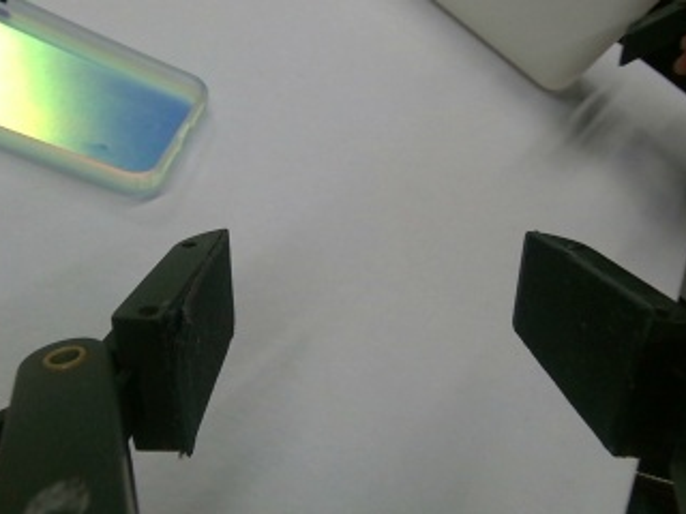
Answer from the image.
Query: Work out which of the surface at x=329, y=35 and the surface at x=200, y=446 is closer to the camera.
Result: surface at x=200, y=446
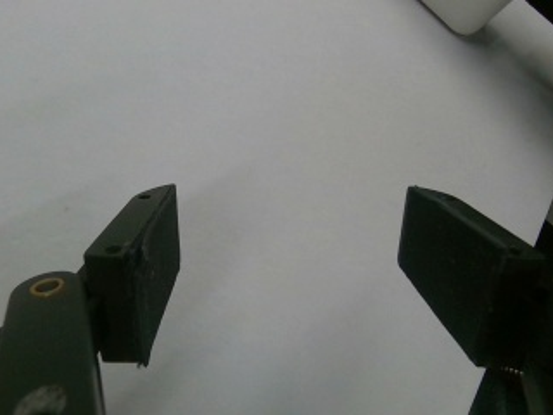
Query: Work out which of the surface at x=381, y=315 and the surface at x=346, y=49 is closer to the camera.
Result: surface at x=381, y=315
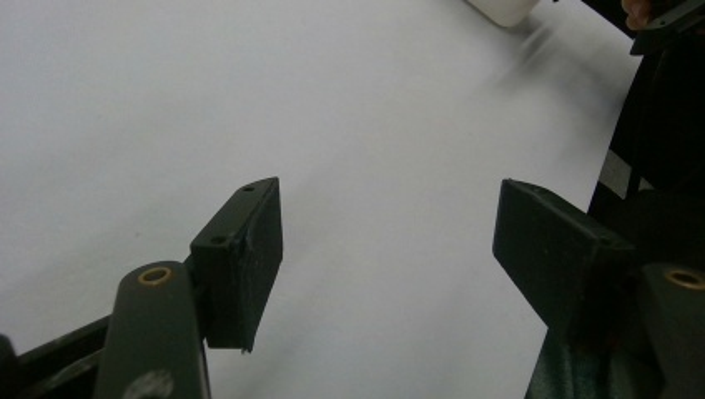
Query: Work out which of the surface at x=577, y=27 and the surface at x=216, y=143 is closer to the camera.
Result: surface at x=216, y=143
